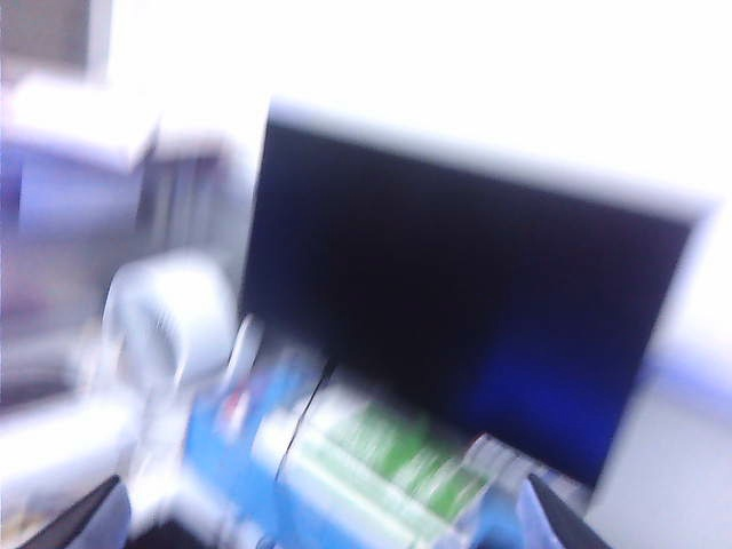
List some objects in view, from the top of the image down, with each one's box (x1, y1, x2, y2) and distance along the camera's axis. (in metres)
black monitor: [240, 113, 691, 486]; 0.551 m
white tape roll: [103, 252, 237, 395]; 0.774 m

